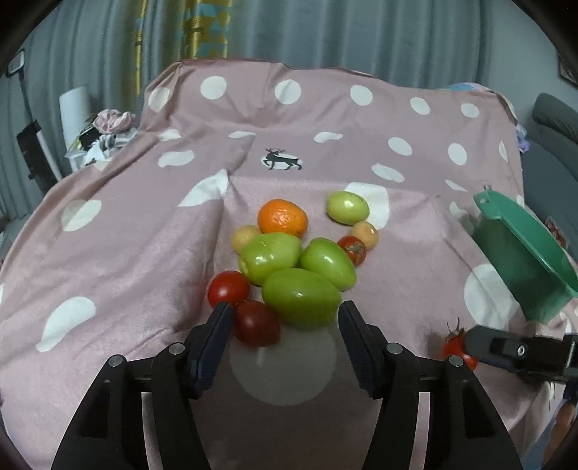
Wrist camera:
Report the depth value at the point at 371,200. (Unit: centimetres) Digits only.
25.3
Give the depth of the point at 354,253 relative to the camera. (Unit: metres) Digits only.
0.170
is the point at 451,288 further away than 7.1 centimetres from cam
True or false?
True.
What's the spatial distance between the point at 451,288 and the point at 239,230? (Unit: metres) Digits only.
0.205
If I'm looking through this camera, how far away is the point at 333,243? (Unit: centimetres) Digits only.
16.1
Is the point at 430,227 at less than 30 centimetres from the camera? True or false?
True.
